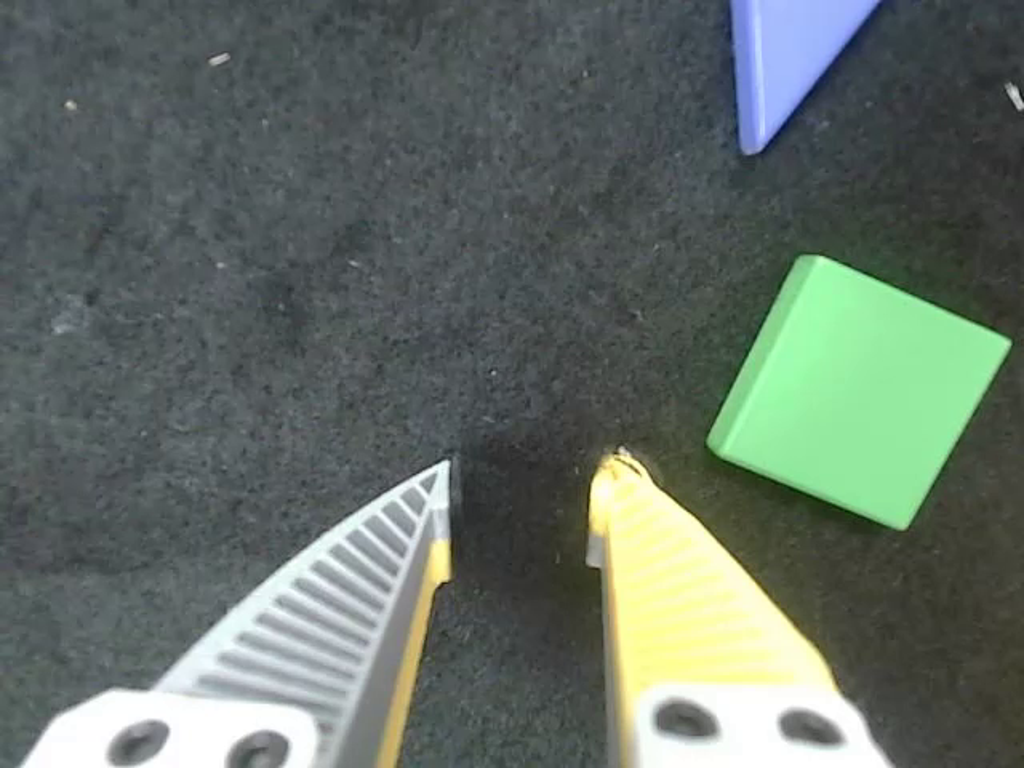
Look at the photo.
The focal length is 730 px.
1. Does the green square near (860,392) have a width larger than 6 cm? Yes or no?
No
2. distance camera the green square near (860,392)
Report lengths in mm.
127
